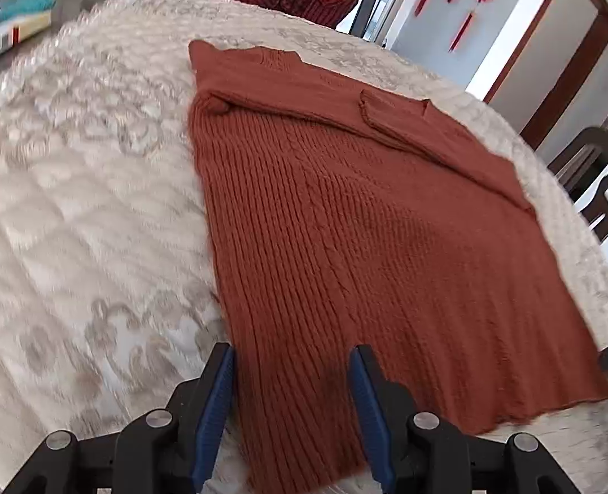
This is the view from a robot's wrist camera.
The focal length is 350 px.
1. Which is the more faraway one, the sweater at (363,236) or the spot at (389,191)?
The spot at (389,191)
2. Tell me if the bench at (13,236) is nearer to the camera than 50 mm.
No
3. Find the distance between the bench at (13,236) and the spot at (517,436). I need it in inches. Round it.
8 in
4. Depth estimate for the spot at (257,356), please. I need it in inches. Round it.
5 in
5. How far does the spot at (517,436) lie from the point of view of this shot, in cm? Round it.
6 cm
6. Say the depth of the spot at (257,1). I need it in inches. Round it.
27 in
